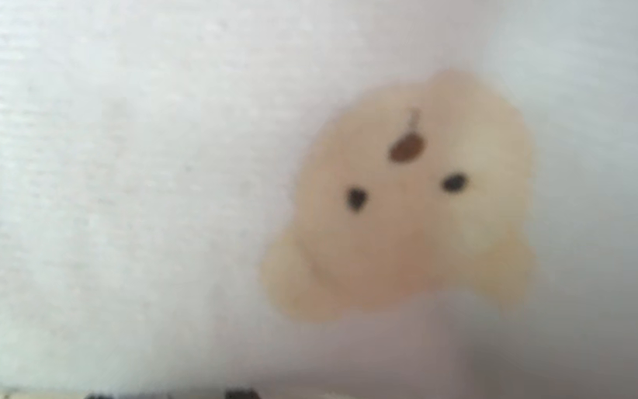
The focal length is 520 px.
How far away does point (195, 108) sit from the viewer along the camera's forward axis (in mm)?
65

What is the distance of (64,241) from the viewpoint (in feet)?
0.23

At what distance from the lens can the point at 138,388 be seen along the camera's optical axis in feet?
0.27

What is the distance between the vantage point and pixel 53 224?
0.221 ft

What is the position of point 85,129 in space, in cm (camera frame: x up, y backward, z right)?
(0.9, -6.4, -3.1)

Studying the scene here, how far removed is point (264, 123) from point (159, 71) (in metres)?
0.01

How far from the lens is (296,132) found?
0.219 feet

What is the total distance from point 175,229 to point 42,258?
2.0 cm

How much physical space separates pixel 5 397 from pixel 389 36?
0.08m

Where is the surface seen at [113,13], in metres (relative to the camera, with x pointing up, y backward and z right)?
(0.021, -0.059, -0.025)

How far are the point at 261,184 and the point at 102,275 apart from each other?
2.6 centimetres

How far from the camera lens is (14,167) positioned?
64 mm

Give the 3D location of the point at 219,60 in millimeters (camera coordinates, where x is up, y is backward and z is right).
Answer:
(16, -63, -12)

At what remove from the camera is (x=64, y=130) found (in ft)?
0.21

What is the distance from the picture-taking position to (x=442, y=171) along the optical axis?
7.1 cm

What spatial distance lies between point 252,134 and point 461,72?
0.03 m

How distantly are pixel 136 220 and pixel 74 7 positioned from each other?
28 millimetres

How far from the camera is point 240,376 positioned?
82 mm
